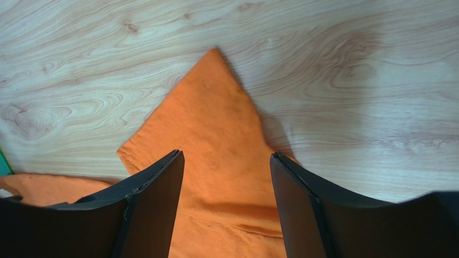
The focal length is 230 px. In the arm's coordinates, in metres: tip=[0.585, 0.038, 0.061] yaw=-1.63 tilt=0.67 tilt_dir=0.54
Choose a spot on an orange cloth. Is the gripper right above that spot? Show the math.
Orange cloth: pixel (203, 123)
Going straight down, the gripper lands at: (244, 136)
Gap right in the picture ≈ -0.035 m
Gap up in the picture ≈ 0.007 m
Picture right, in the arm's axes = (cos(yaw), sin(yaw)) = (cos(-1.63), sin(-1.63)) = (-0.059, -0.998)
Picture up, in the arm's axes = (-sin(yaw), cos(yaw)) = (0.998, -0.059)
Move = gap right × picture right + gap up × picture up = -0.035 × (-0.059, -0.998) + 0.007 × (0.998, -0.059) = (0.009, 0.035) m
Target = tip + move = (0.585, 0.038) + (0.009, 0.035) = (0.594, 0.073) m
Distance to move = √(0.009² + 0.035²) = 0.036 m
Lined up (within 0.02 m)? 0.036 ≥ 0.02, so no
